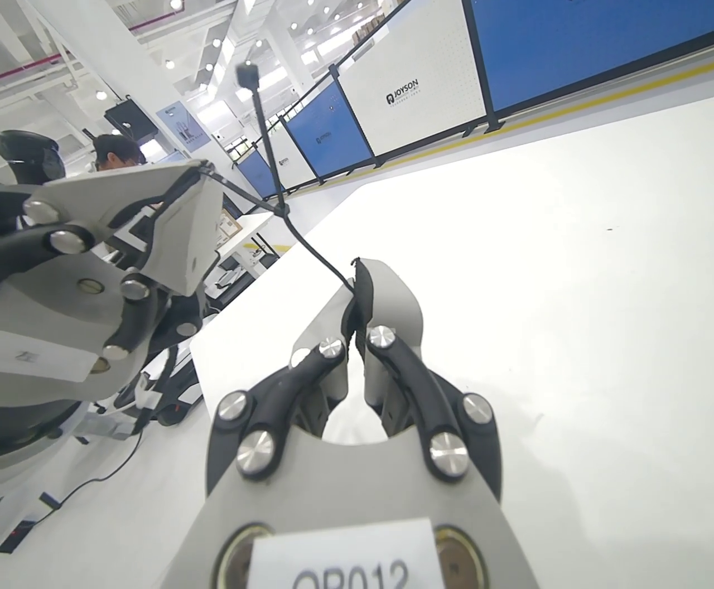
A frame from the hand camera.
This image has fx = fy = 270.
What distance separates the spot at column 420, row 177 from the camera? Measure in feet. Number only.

1.7

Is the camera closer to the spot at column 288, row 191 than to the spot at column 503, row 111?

Nope.

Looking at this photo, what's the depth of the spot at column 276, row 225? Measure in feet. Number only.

11.8

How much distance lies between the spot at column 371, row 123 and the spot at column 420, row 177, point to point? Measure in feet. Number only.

9.3

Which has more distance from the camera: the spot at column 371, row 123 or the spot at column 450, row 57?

spot at column 371, row 123

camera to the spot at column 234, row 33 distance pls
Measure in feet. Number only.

14.7

